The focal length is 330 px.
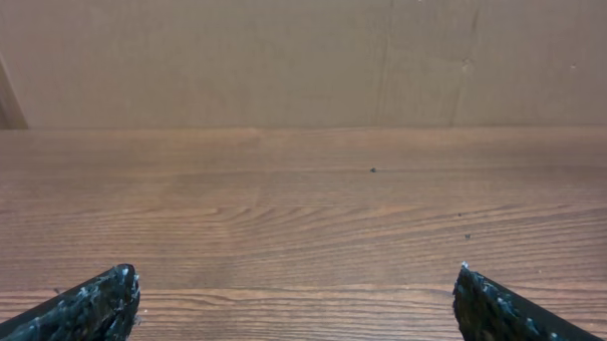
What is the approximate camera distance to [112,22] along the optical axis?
0.536 metres

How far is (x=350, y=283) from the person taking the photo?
305mm

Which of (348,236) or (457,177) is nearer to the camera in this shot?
(348,236)

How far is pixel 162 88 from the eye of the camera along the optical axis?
1.937 ft

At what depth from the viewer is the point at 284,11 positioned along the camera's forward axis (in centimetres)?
53.2

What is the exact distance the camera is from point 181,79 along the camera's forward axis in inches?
22.95

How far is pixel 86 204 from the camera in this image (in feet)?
1.360

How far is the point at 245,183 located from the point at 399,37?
14.21 inches

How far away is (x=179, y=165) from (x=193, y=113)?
6.05 inches

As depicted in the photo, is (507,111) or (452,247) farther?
(507,111)

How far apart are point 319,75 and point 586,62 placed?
0.478m

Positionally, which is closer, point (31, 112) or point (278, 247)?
point (278, 247)

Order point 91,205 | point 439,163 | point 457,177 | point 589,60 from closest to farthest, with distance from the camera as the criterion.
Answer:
point 91,205
point 457,177
point 439,163
point 589,60

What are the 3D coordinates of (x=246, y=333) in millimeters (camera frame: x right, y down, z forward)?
(-46, 132, 262)

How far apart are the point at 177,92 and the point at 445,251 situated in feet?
1.676

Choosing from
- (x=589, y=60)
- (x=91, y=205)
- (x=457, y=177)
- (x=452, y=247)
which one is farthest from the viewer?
(x=589, y=60)

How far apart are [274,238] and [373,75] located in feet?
1.211

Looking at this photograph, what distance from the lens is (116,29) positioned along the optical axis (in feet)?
1.774

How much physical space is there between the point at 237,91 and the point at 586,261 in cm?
54.2

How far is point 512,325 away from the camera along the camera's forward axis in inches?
2.82

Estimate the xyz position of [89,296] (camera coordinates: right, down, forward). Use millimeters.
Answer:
(-48, 28, 73)

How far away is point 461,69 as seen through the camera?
1.909ft

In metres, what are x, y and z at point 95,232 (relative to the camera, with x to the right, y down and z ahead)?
(-0.237, 0.070, 0.368)
